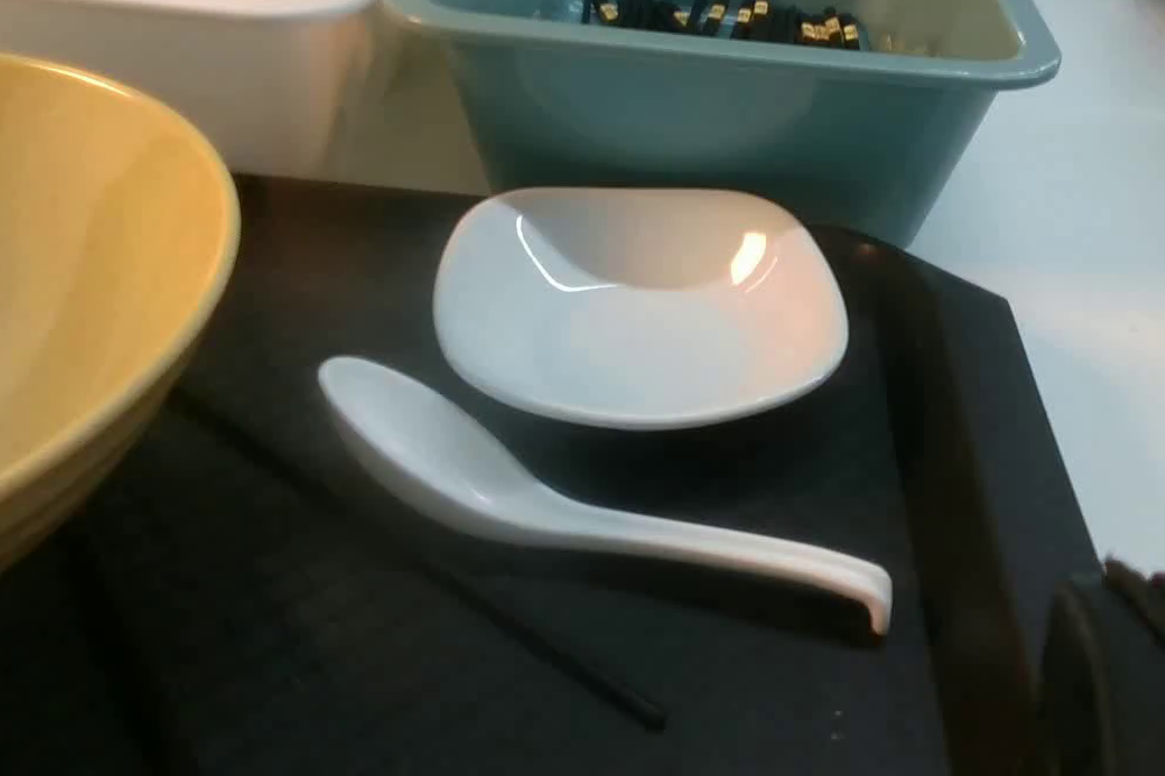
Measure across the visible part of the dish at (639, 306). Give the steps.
Actual size ≈ 12.4 cm
Edge pixels: (434, 309), (844, 309)
Size in the image = 844 − 434 = 410 px
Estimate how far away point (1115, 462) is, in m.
0.352
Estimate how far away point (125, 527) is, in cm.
26.8
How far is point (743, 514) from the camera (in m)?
0.290
